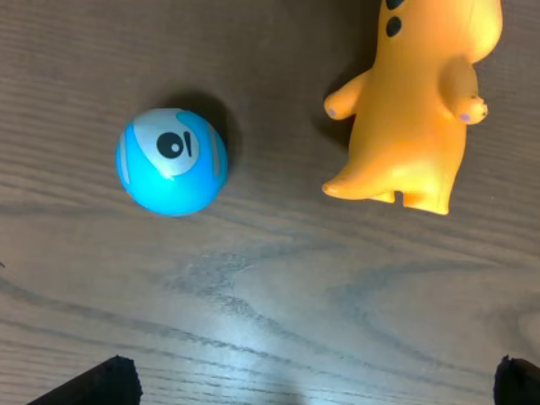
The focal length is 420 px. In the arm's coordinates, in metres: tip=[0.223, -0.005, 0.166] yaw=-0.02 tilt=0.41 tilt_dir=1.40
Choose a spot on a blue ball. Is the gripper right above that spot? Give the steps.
Blue ball: at (171, 159)
Where the gripper would land: (294, 269)
Gap right in the picture ~ -0.061 m
Gap up in the picture ~ 0.064 m
Picture right, in the arm's axes = (cos(yaw), sin(yaw)) = (cos(-0.02), sin(-0.02)) = (1.000, -0.020)
Picture up, in the arm's axes = (-sin(yaw), cos(yaw)) = (0.020, 1.000)
Move = gap right * picture right + gap up * picture up = -0.061 * (1.000, -0.020) + 0.064 * (0.020, 1.000) = (-0.060, 0.065) m
New position = tip + move = (0.223, -0.005) + (-0.060, 0.065) = (0.163, 0.060) m
Distance to move = sqrt((-0.060)**2 + 0.065**2) = 0.088 m
Lined up (within 0.02 m)? 0.088 >= 0.02, so no
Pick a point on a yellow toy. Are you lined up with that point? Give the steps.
Yellow toy: at (415, 102)
Where the gripper would land: (294, 269)
Gap right in the picture ~ 0.059 m
Gap up in the picture ~ 0.093 m
Picture right, in the arm's axes = (cos(yaw), sin(yaw)) = (cos(-0.02), sin(-0.02)) = (1.000, -0.020)
Picture up, in the arm's axes = (-sin(yaw), cos(yaw)) = (0.020, 1.000)
Move = gap right * picture right + gap up * picture up = 0.059 * (1.000, -0.020) + 0.093 * (0.020, 1.000) = (0.061, 0.092) m
New position = tip + move = (0.223, -0.005) + (0.061, 0.092) = (0.284, 0.087) m
Distance to move = sqrt(0.061**2 + 0.092**2) = 0.110 m
Lined up (within 0.02 m)? 0.110 >= 0.02, so no
